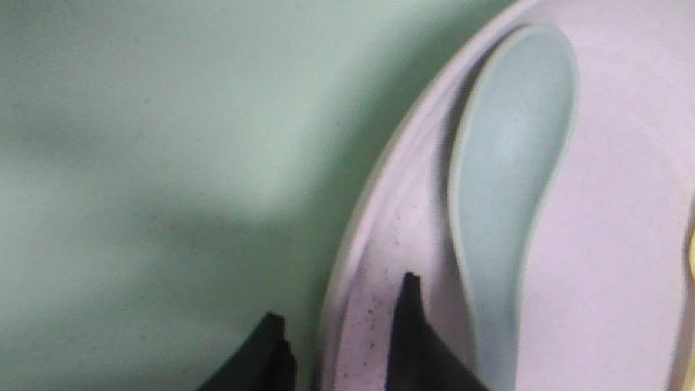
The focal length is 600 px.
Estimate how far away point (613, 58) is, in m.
0.18
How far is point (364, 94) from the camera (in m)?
0.14
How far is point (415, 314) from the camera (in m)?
0.12
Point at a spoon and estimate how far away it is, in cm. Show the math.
Pixel: (520, 104)
Edge pixels: (471, 326), (536, 26)
Size in the image = sqrt((536 - 471)**2 + (326 - 26)**2) = 307 px
Actual size ~ 7.6 cm
Distance = focal length * actual size / size in the image = 600 * 7.6 / 307 = 14.9 cm
